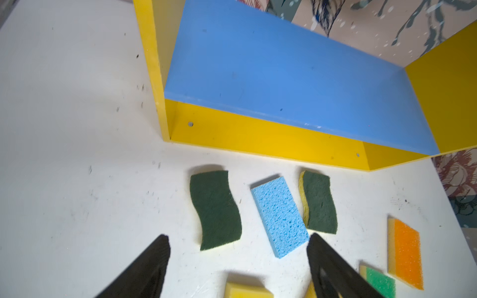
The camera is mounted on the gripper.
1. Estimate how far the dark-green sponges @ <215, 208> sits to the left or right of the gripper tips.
3.6cm to the left
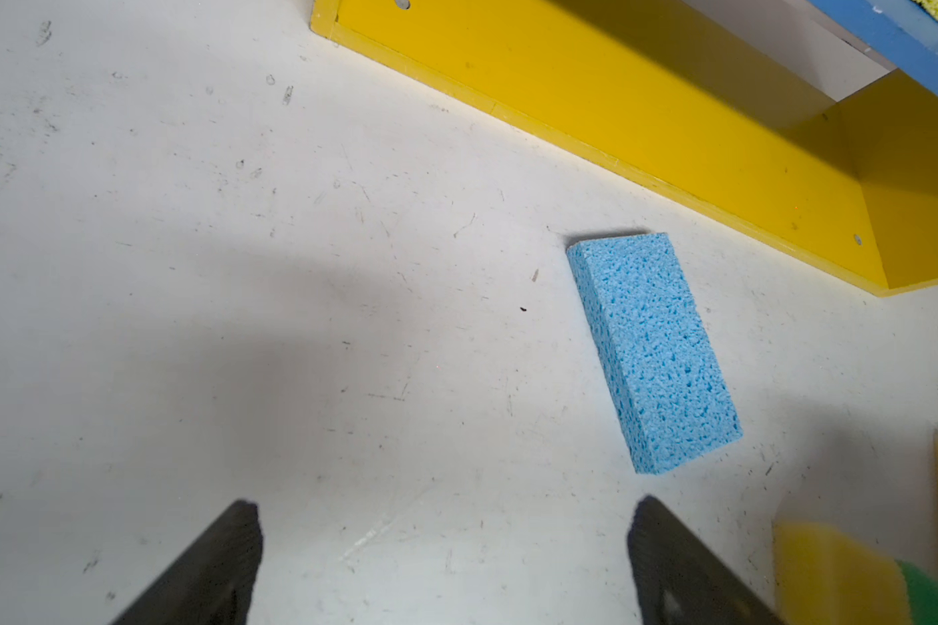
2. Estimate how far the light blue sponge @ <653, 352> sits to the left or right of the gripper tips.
11.8cm to the right
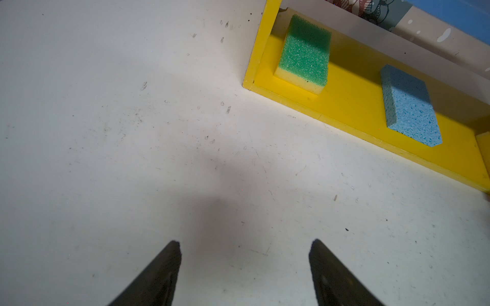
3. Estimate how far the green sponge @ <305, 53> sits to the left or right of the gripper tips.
8.4cm to the right
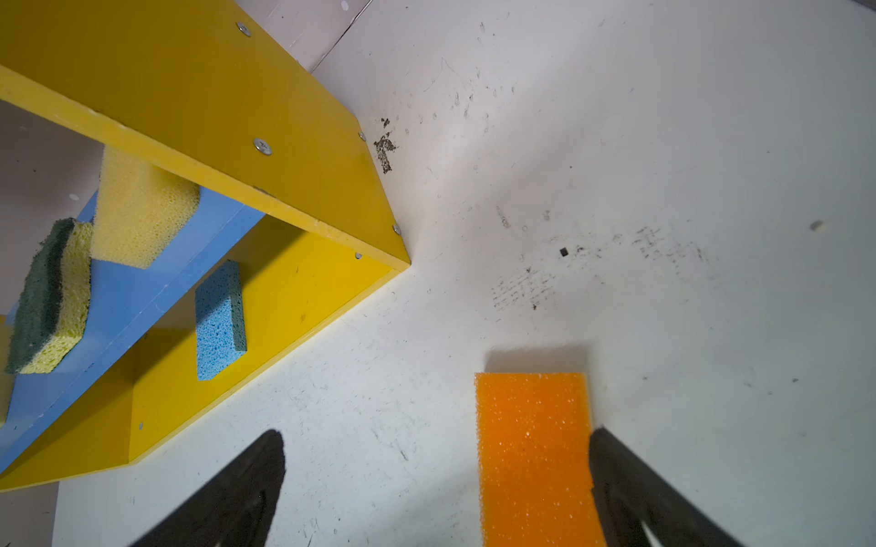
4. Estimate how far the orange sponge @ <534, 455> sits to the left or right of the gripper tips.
5.7cm to the right
